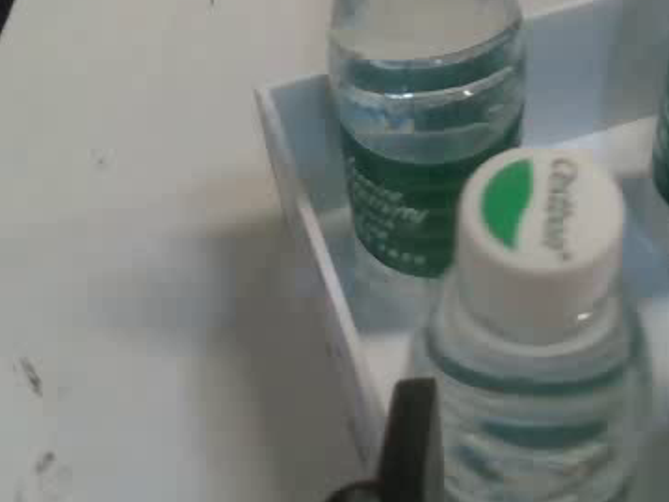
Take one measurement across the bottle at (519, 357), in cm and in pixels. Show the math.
True size ≈ 4.9 cm
Edges: (423, 373), (641, 339)
Size in the image = sqrt((641 - 423)^2 + (373 - 339)^2) = 221 px
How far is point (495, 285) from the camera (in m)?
0.210
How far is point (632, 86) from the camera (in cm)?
45.2
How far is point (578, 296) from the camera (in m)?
0.213
